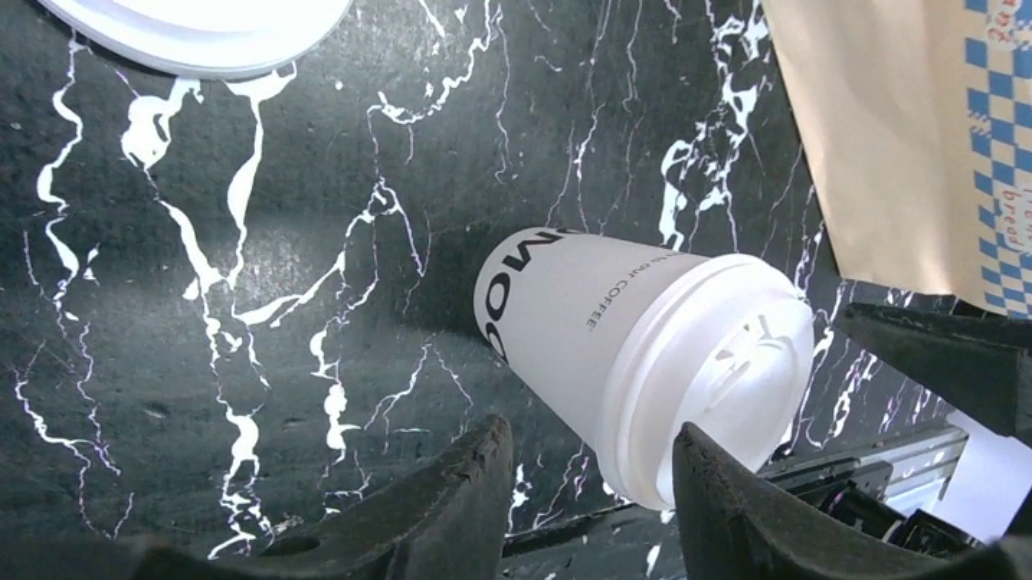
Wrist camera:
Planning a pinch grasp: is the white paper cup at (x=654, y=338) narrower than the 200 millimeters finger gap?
Yes

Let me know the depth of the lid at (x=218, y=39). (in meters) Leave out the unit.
0.156

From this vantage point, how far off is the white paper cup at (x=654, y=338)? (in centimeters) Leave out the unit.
17.7

